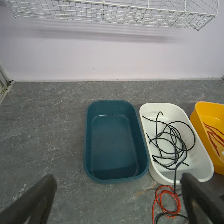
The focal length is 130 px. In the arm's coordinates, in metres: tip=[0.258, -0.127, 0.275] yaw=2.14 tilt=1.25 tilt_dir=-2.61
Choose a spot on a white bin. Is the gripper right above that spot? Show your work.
White bin: pixel (205, 170)
Going straight down, the gripper lands at: (101, 223)
Gap right in the picture ≈ 0.261 m
Gap up in the picture ≈ 0.094 m
Picture right, in the arm's axes = (cos(yaw), sin(yaw)) = (cos(2.14), sin(2.14)) = (-0.539, 0.842)
Picture up, in the arm's axes = (-sin(yaw), cos(yaw)) = (-0.842, -0.539)
Move = gap right × picture right + gap up × picture up = 0.261 × (-0.539, 0.842) + 0.094 × (-0.842, -0.539) = (-0.220, 0.169) m
Target = tip + move = (0.258, -0.127) + (-0.220, 0.169) = (0.038, 0.042) m
Distance to move = √((-0.220)² + 0.169²) = 0.277 m
Lined up (within 0.02 m)? 0.277 ≥ 0.02, so no
